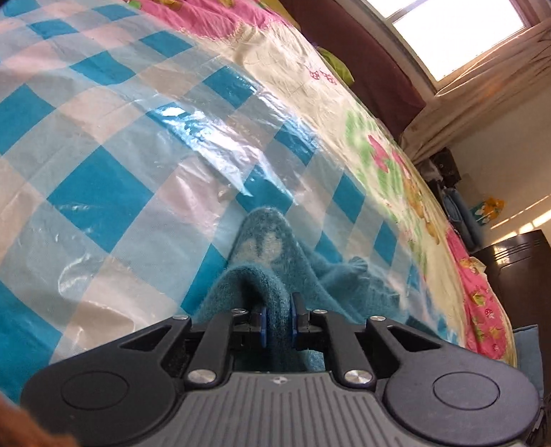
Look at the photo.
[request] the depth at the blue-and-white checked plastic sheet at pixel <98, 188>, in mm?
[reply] 145 mm from the camera.
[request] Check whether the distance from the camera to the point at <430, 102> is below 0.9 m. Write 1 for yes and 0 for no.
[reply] 0
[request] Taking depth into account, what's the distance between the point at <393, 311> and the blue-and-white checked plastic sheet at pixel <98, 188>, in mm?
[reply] It's about 374 mm.
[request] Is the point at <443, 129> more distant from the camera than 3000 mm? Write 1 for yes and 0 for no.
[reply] 0
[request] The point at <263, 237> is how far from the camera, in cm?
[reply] Estimated at 20.6 cm.
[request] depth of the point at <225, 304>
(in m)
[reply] Somewhere near 0.129 m.
